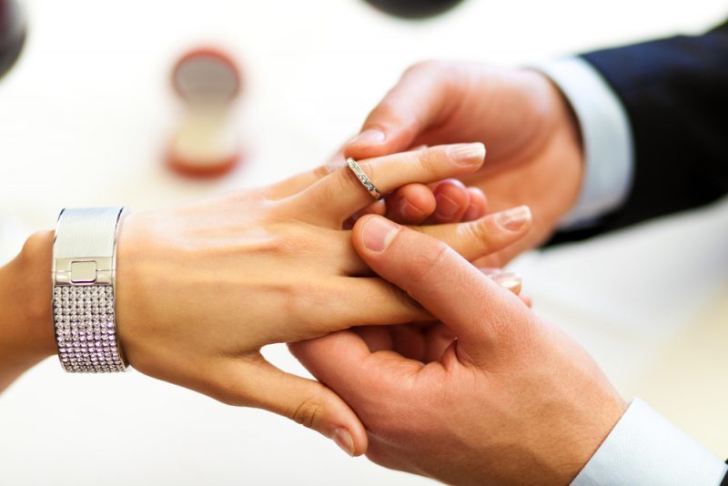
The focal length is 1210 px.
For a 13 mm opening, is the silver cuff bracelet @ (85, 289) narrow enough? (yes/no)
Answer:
no
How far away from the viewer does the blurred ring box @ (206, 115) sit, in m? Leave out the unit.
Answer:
0.630
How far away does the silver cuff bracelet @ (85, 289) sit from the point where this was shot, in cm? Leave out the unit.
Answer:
46.5
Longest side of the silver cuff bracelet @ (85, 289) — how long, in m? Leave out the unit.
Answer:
0.062
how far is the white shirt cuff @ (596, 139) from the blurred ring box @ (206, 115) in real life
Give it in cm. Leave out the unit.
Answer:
20.0
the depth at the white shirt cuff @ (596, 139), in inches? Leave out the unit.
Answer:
23.8
